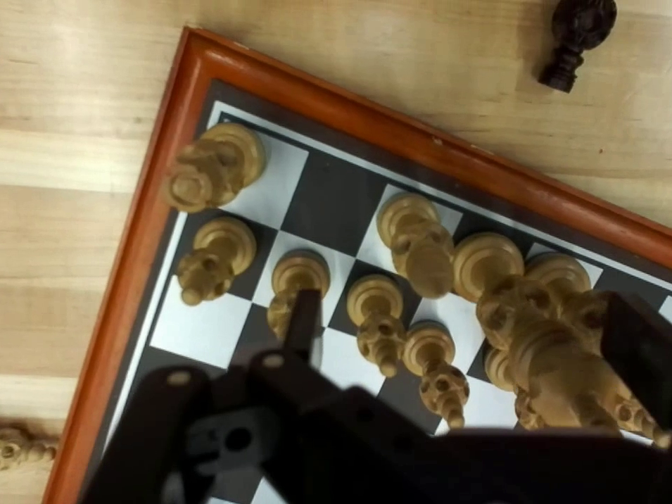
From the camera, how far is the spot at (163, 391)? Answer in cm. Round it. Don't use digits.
ten centimetres

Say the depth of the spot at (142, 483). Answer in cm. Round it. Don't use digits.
eight centimetres

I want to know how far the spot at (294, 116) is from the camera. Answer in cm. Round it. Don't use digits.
twenty-four centimetres

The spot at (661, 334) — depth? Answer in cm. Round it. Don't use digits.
twelve centimetres

